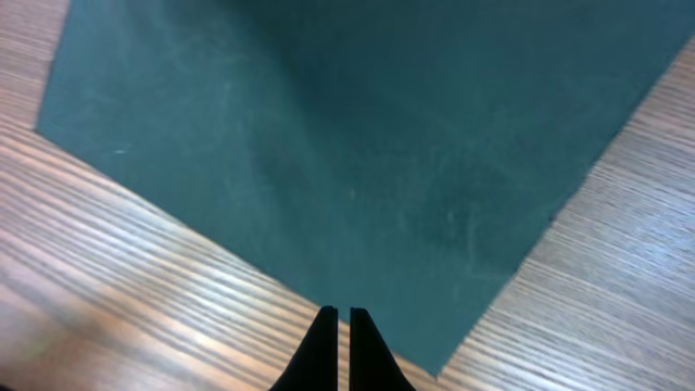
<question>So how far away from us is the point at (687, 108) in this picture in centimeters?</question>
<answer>17.8 cm.</answer>
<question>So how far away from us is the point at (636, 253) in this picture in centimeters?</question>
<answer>19.4 cm.</answer>
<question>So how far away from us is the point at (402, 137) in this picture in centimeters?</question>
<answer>12.6 cm.</answer>
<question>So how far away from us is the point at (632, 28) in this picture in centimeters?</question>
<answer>10.7 cm.</answer>
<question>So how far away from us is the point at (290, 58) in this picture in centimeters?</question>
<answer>12.9 cm.</answer>
